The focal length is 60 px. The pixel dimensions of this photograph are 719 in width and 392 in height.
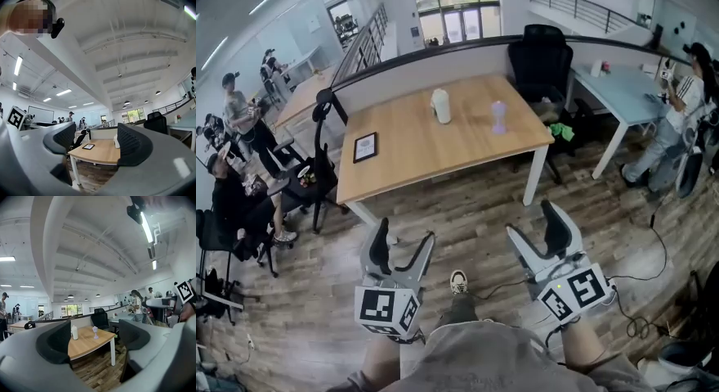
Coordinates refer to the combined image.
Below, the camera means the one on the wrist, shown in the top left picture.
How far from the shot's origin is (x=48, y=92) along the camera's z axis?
13.823ft

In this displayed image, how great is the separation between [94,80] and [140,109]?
7016mm

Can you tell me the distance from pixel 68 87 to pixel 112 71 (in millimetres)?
3396

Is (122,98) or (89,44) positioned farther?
(122,98)

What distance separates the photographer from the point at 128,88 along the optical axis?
5.314m

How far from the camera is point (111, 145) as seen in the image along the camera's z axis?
0.860 metres

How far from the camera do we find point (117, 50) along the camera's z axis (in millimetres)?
1998

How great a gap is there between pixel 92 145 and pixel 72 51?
6.939 ft

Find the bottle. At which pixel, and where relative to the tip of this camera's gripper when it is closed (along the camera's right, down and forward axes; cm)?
(115,141), offset (28.6, 60.5, 64.3)

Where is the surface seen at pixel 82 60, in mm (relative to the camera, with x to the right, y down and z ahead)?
(-482, -1192, 1586)

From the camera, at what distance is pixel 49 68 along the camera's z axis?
6.697 feet

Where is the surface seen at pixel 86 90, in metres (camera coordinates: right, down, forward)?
(-0.382, -0.245, 1.853)

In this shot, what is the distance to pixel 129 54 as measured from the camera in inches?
86.01

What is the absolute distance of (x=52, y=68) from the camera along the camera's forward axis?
6.789ft

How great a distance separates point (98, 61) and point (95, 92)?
5.296 feet

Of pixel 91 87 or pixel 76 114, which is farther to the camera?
pixel 76 114

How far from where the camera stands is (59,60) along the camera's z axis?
765 mm

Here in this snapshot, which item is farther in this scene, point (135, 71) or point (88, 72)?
point (135, 71)
